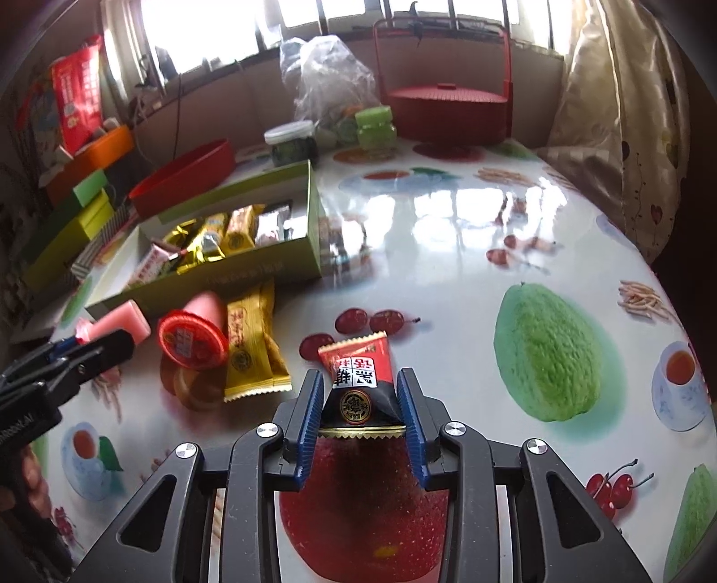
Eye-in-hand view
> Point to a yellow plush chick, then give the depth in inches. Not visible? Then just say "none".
none
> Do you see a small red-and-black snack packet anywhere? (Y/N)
Y
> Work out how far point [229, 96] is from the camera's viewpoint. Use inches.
17.4 in
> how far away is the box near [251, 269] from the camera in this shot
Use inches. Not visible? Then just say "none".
6.9 in
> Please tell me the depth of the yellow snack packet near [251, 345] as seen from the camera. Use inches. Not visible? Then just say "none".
5.5 in
